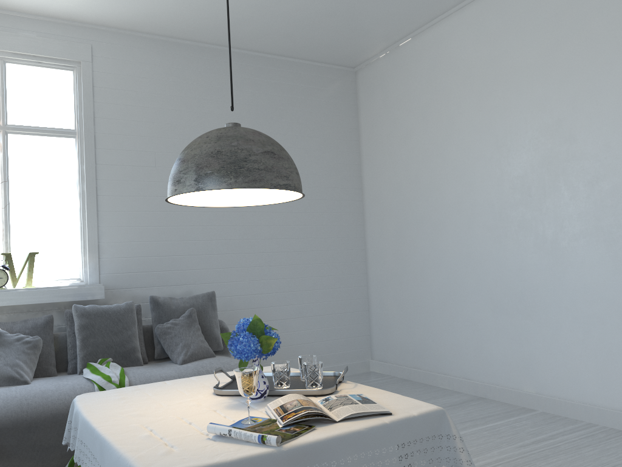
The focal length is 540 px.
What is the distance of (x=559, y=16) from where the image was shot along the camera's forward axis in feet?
13.9

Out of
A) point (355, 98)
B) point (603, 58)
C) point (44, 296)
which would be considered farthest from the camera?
point (355, 98)

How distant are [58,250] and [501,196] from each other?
4023 millimetres

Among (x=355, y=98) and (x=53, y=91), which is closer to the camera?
(x=53, y=91)

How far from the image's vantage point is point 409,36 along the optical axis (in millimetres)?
5720

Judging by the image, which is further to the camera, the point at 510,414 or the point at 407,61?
the point at 407,61

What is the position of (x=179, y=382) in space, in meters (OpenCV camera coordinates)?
(-0.69, 0.73, 2.83)

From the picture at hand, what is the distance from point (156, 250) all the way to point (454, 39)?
140 inches

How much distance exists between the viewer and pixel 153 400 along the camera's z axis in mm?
2421

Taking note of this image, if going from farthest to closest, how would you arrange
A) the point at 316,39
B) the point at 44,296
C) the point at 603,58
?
1. the point at 316,39
2. the point at 44,296
3. the point at 603,58

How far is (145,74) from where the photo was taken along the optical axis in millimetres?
5355

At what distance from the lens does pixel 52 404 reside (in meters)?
3.59

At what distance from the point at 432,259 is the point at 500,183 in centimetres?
112

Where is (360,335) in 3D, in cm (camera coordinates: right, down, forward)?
(59, 111, 643)

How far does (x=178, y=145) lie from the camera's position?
18.0ft

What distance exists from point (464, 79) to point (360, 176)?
186cm

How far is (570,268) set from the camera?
4192mm

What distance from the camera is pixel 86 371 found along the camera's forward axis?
4131mm

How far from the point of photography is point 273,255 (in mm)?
5925

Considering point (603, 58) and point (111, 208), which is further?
point (111, 208)

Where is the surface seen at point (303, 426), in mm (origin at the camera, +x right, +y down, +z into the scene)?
(-26, 637, 1874)

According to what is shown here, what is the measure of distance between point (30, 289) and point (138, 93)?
2.13 metres

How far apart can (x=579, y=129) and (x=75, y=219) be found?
438 cm
